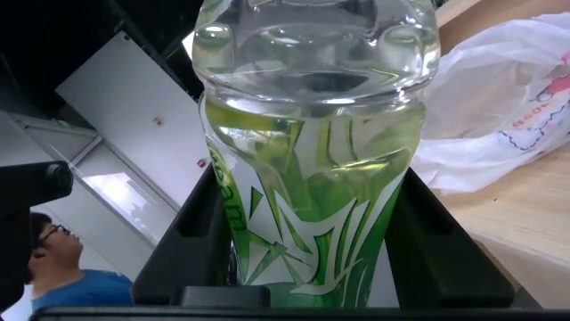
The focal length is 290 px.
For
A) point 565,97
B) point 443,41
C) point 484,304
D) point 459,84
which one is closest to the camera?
point 484,304

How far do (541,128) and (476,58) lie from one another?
22.1 centimetres

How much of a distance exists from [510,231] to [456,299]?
0.36 metres

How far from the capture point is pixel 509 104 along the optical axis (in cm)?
52.0

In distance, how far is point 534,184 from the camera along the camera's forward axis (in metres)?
0.36

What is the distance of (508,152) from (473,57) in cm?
22.2

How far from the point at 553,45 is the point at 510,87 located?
0.10 metres

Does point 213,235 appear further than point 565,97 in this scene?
No

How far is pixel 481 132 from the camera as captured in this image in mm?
527

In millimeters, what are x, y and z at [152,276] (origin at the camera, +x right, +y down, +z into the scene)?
(-31, 28, 70)

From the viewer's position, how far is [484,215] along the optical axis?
38.7cm

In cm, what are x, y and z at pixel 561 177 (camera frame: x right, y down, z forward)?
(32.5, 2.0, 33.7)

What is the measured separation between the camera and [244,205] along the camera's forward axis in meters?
0.08

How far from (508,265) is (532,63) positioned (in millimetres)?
355

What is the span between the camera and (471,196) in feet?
1.41

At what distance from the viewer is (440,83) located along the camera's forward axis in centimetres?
56.5

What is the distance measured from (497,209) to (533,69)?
0.30 metres

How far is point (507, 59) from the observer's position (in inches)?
20.50

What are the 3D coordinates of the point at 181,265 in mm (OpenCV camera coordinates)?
(-26, 26, 73)

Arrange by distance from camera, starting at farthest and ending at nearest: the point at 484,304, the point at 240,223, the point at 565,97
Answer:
the point at 565,97 > the point at 240,223 > the point at 484,304

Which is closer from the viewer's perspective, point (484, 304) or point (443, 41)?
point (484, 304)

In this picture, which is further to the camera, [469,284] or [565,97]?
[565,97]

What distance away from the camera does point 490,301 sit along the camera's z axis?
0.07m
